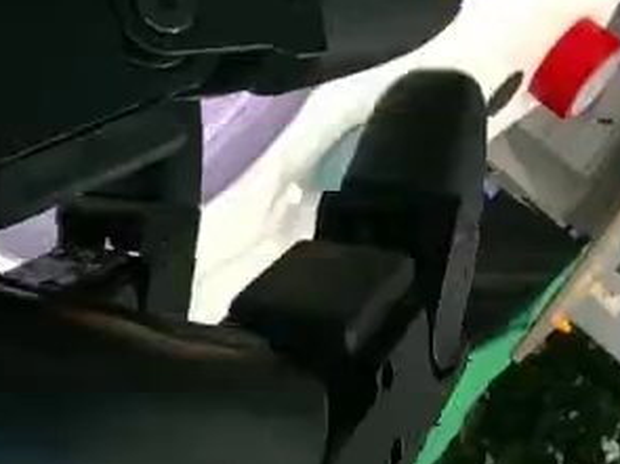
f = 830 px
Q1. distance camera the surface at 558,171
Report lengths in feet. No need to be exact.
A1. ~7 feet

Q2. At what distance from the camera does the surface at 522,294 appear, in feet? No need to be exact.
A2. ~4 feet

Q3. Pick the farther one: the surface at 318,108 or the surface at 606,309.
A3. The surface at 606,309

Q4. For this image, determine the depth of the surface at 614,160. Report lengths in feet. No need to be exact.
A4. ~7 feet

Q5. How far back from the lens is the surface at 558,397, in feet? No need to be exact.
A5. ~14 feet

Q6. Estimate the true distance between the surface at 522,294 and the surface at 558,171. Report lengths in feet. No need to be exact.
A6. ~3 feet

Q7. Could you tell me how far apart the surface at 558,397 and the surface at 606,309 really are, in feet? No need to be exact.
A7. ~6 feet

